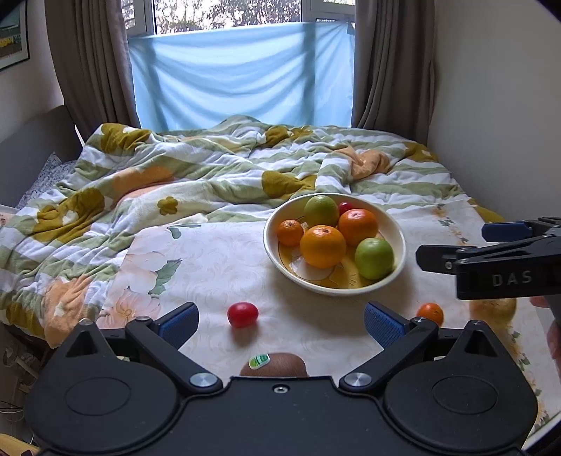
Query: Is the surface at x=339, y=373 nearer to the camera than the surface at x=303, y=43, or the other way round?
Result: the surface at x=339, y=373
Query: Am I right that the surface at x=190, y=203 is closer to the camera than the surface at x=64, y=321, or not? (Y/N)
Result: N
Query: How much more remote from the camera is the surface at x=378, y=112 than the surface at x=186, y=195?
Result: 48.8 cm
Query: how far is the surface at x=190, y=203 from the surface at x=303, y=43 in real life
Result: 110.9 cm
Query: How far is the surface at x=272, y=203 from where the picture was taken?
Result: 75.2 cm
